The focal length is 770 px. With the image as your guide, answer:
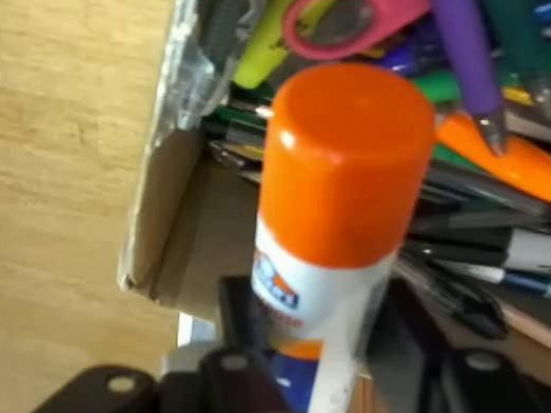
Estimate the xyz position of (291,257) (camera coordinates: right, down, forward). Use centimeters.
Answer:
(0.3, 0.9, 14.1)

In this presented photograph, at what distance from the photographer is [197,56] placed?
8.10 inches

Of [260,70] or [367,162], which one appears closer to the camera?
[367,162]

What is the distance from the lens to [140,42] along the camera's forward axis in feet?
4.79

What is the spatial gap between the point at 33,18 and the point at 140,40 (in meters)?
0.21

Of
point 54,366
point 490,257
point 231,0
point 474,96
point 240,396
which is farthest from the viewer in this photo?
point 54,366

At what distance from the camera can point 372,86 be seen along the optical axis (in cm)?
13.3

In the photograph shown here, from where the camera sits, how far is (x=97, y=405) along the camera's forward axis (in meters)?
0.11

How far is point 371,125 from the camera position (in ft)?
0.41

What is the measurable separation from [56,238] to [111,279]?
0.18 metres

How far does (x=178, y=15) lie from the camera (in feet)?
0.63

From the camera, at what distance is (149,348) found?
210.4cm

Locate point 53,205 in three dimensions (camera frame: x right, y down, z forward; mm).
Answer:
(-526, -2, 1777)

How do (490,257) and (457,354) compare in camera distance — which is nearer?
(457,354)

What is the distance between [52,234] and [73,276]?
0.15 metres

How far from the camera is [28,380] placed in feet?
7.55

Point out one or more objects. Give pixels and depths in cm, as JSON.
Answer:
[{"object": "glue stick", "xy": [345, 168], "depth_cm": 12.3}]
